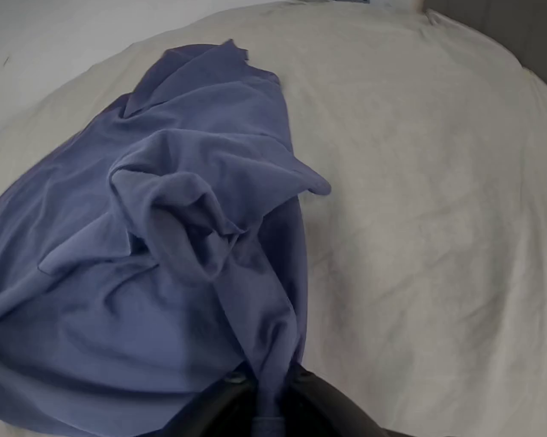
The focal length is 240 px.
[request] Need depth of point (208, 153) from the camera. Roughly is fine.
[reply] Approximately 112 mm.
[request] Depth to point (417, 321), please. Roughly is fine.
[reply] 107 mm, roughly.
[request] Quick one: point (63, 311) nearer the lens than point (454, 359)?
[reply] no
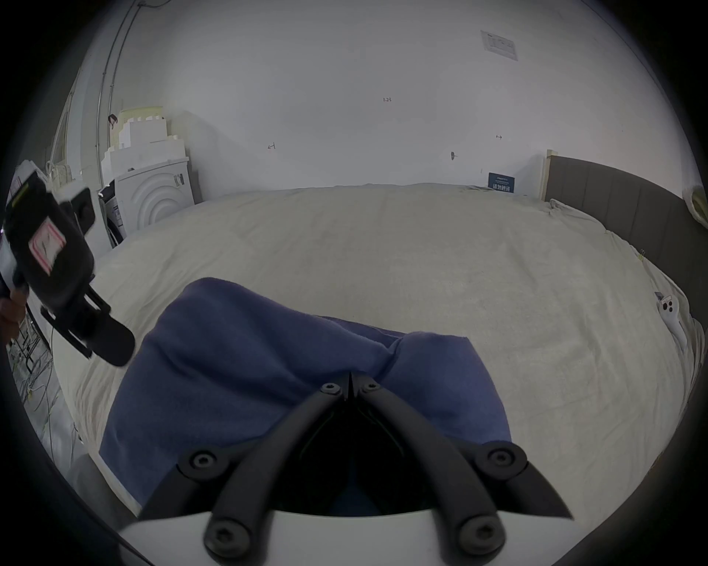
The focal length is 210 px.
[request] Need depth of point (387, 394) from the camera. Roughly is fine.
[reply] Approximately 78 mm.
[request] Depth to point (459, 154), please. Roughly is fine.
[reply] 864 mm, roughly.
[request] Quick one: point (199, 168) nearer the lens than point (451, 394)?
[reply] no
